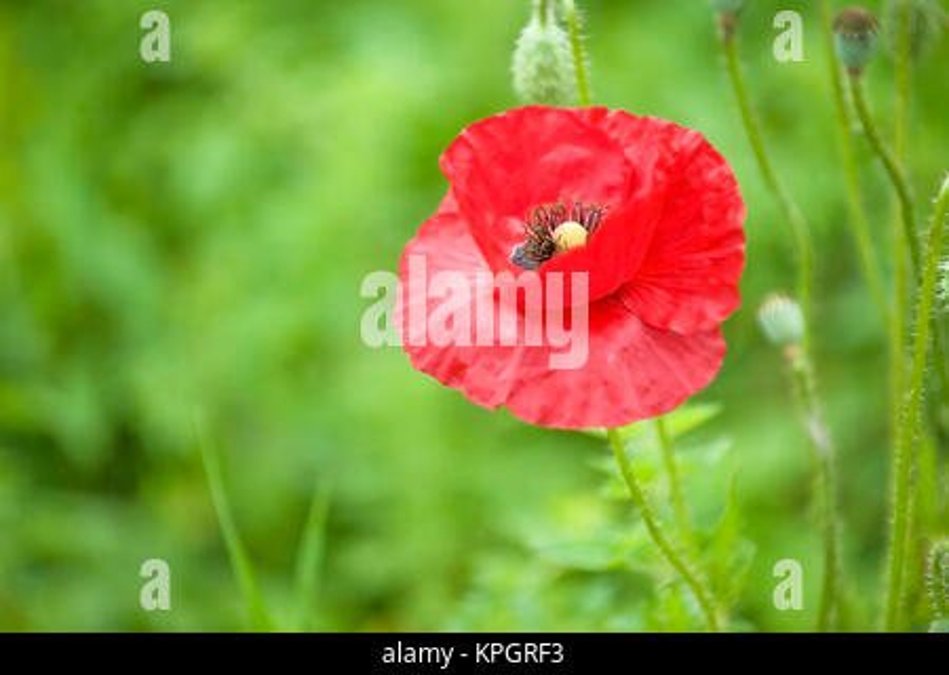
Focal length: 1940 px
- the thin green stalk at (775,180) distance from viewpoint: 462mm.
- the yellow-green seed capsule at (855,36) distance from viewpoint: 452mm.
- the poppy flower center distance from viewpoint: 422mm.
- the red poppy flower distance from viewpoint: 393mm.
